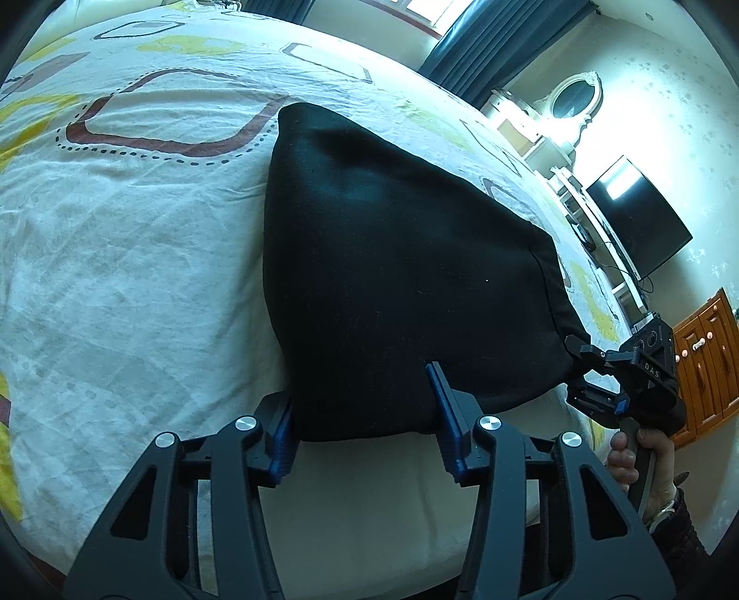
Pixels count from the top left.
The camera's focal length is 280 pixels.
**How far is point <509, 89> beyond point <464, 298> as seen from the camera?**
Approximately 210.7 cm

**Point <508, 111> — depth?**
Approximately 206.5 cm

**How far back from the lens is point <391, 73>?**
Approximately 73.3 cm

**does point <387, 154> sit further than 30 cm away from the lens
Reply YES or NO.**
NO

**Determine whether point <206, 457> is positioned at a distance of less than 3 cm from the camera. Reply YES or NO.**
NO

